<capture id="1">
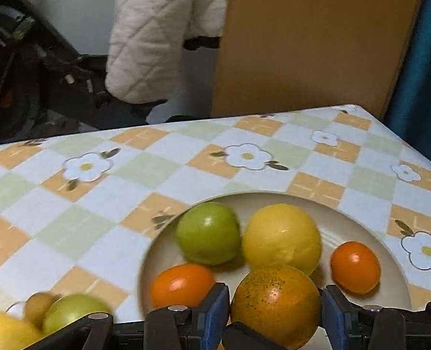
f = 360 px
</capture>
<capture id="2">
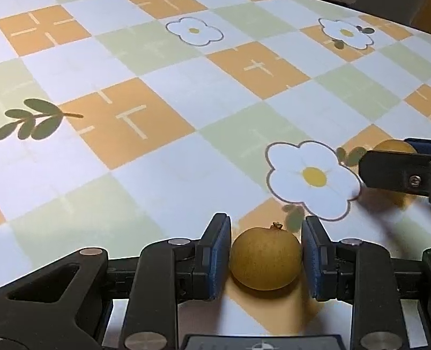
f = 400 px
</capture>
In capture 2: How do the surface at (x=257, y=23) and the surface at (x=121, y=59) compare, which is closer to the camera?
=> The surface at (x=121, y=59) sits closer.
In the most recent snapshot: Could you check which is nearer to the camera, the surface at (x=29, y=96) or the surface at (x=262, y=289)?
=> The surface at (x=262, y=289) is in front.
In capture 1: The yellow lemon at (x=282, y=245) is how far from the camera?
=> It's roughly 22.7 cm from the lens.
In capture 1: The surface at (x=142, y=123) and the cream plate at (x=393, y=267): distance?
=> It comes to 93.3 cm.
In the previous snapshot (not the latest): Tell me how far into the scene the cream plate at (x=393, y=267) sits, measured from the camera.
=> The depth is 25.0 cm.
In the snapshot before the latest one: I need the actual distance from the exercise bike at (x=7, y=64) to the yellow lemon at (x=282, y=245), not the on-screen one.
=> Straight line: 111.9 cm.
